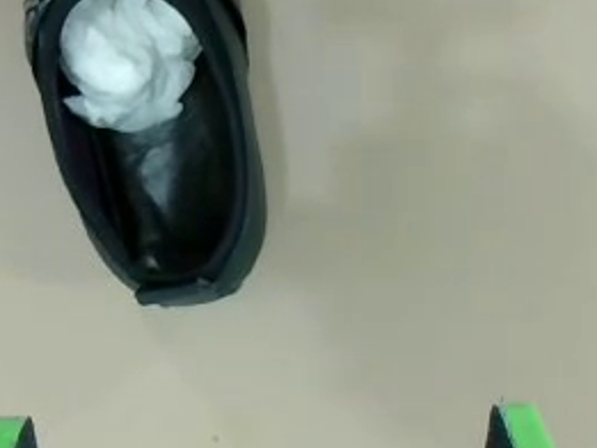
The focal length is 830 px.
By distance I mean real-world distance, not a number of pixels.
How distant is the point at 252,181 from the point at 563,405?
20.5cm

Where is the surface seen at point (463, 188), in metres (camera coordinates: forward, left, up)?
(0.364, -0.073, 0.015)

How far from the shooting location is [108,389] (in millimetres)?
386

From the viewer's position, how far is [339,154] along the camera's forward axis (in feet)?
1.186

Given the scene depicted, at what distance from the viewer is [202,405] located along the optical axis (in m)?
0.387

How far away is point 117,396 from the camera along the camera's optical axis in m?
0.387

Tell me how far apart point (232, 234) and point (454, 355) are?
15.2 cm

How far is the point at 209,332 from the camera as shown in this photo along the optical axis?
0.379 meters

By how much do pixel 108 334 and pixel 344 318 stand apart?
11.0 centimetres

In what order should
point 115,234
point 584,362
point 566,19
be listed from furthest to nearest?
point 584,362
point 566,19
point 115,234

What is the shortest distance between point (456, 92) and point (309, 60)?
0.065 m

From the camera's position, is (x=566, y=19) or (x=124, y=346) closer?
(x=566, y=19)

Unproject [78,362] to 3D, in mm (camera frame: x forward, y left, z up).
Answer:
(383, 104, -67)

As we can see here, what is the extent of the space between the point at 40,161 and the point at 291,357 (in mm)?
147

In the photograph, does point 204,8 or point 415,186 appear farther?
point 415,186

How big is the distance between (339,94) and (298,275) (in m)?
0.083

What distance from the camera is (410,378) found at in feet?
1.256

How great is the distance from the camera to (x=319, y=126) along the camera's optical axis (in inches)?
14.13

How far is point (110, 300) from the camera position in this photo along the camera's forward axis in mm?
377

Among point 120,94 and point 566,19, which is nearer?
point 120,94

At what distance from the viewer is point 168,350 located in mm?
381

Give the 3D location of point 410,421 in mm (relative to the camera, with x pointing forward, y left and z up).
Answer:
(388, -54, -95)

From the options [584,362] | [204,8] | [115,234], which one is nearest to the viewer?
[204,8]
